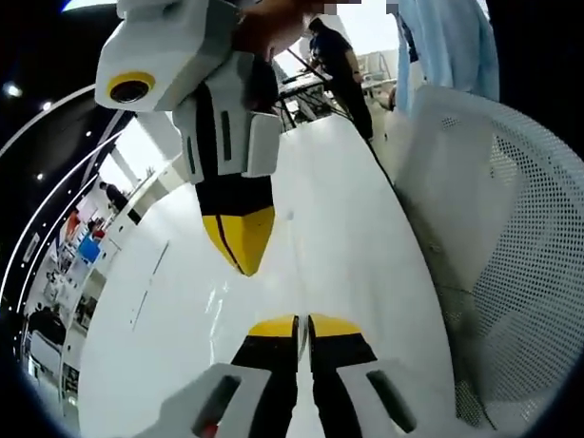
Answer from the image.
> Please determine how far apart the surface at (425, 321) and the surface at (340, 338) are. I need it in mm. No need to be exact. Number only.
131
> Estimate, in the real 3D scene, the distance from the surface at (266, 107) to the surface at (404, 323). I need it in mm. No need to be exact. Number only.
205
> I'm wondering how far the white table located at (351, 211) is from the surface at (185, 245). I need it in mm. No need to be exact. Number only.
394
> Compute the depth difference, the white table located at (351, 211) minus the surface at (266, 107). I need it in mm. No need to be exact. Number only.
205
